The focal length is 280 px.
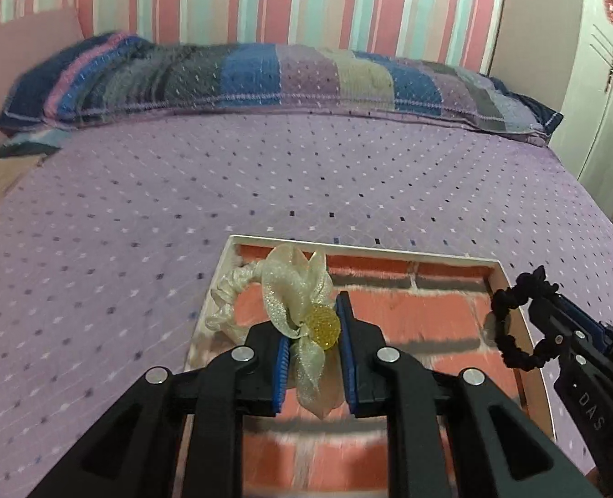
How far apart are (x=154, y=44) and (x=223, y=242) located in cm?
117.3

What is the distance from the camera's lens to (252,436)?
0.19 meters

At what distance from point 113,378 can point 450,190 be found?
0.59 meters

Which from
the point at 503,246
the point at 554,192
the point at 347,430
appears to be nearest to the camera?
the point at 347,430

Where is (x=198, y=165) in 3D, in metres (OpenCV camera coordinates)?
(-0.198, -0.151, 0.473)

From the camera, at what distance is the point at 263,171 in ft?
1.55

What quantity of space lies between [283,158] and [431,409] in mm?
508

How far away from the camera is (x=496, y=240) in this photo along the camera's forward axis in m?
0.39

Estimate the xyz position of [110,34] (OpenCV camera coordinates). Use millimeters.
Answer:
(-947, -988, 781)

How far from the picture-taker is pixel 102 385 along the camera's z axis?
0.20 meters

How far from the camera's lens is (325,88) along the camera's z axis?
67.4cm

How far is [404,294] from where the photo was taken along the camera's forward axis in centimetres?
30.5

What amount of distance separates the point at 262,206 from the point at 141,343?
247mm

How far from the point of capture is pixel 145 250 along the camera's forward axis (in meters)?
0.32

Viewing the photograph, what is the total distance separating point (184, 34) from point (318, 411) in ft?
4.97

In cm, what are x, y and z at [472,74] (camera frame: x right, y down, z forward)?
(80.0, -83.1, 98.6)

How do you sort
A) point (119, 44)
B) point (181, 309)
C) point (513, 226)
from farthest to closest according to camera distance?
point (119, 44) > point (513, 226) > point (181, 309)

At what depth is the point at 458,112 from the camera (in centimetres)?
74.0

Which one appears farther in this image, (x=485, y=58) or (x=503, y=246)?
(x=485, y=58)

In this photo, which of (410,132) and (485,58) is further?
(485,58)

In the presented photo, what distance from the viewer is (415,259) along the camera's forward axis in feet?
1.02

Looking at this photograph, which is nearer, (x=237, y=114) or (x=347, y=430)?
(x=347, y=430)

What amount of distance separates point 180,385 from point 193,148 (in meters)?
0.55
